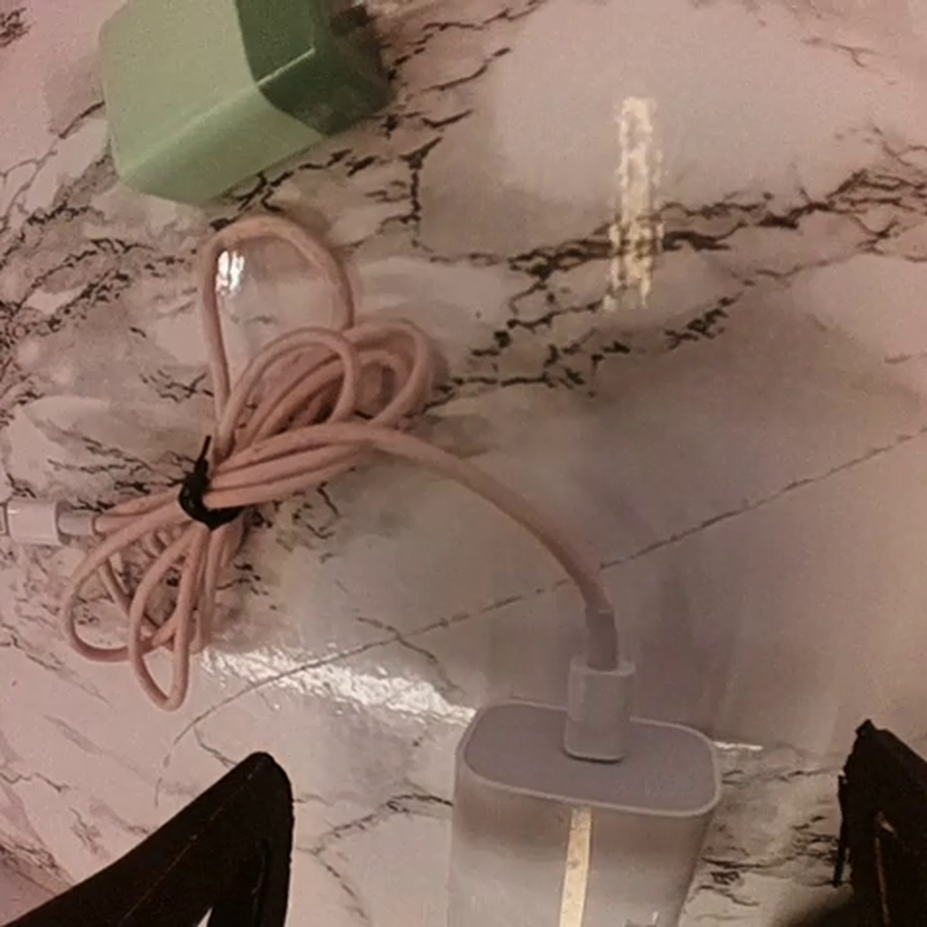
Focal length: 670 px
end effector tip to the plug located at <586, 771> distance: 0.006 m
